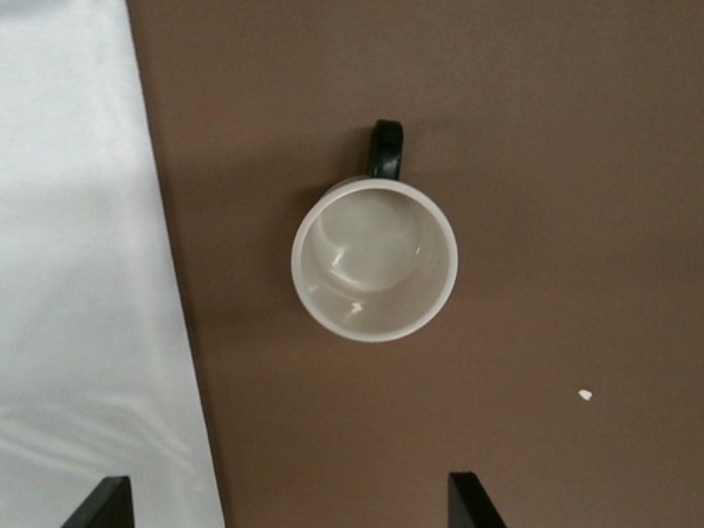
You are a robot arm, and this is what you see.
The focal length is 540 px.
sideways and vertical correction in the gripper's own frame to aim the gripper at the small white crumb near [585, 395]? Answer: right 21.6 cm, down 5.5 cm
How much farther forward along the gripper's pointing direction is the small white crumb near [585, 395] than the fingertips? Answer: 25.0 cm
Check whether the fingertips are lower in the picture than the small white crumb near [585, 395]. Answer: yes
